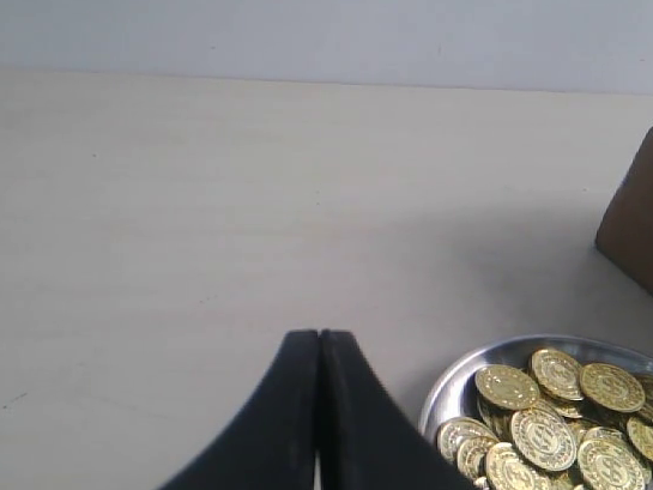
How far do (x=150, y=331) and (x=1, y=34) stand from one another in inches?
16.96

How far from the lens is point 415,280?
0.412 metres

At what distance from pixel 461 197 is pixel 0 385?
0.362 m

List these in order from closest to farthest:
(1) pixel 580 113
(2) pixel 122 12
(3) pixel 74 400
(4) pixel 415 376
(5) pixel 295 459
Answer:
(5) pixel 295 459
(3) pixel 74 400
(4) pixel 415 376
(2) pixel 122 12
(1) pixel 580 113

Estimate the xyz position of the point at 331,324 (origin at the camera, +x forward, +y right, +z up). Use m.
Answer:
(0.373, 0.003, -0.050)

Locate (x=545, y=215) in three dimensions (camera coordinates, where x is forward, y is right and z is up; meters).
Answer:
(0.494, 0.182, 0.025)

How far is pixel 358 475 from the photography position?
0.071 m

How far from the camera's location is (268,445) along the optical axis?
0.077 m

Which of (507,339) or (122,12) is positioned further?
(122,12)

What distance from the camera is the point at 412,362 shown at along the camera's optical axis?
355 millimetres

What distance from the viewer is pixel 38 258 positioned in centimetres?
39.7

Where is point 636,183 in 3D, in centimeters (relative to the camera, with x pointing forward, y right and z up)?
(41.3, 21.5, 4.3)

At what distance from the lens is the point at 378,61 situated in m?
0.664

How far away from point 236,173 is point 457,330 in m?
0.233

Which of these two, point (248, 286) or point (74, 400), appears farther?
point (248, 286)

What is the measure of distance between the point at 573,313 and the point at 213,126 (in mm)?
357

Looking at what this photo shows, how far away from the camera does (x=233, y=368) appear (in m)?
0.340

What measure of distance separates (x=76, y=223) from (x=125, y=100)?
0.691 ft

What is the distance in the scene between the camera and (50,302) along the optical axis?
367 mm

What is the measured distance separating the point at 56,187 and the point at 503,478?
378 mm

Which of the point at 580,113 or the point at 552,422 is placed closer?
the point at 552,422

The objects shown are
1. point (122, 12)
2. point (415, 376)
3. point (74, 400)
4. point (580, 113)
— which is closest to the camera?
point (74, 400)

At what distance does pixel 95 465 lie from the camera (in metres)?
0.288
